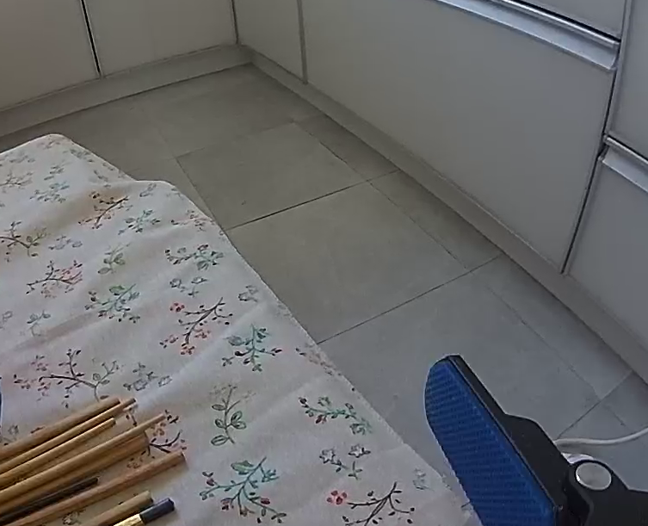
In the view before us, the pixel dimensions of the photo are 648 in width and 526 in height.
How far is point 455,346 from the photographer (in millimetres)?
714

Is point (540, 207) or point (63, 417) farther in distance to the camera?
point (540, 207)

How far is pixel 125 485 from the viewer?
0.295 meters

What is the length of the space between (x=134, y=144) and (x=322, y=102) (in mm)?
449

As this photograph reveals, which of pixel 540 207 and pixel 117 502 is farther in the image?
pixel 540 207

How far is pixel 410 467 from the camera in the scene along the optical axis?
1.065 ft

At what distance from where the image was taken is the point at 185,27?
4.249 feet

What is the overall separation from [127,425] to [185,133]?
97.2 cm

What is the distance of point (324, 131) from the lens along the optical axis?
1.160m

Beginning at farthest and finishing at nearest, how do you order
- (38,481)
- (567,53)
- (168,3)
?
(168,3) > (567,53) > (38,481)

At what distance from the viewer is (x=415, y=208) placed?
947 millimetres

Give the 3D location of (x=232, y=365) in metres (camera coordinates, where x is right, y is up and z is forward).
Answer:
(-0.062, -0.072, 0.365)

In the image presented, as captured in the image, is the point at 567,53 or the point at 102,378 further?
the point at 567,53

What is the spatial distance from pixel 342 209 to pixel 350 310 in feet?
0.794

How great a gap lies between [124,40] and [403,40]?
0.809m

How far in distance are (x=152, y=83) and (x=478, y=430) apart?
144.3 centimetres

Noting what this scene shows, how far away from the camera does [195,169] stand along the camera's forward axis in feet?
3.485

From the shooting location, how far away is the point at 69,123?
1.245m

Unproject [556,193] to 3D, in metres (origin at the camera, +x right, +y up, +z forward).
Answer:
(0.309, 0.084, 0.647)

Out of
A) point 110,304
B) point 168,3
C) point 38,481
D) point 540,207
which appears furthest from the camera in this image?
point 168,3

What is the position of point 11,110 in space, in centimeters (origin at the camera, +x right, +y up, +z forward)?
(-80.3, 39.5, 116.6)

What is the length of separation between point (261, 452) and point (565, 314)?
59.2 cm

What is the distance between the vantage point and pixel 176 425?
332mm
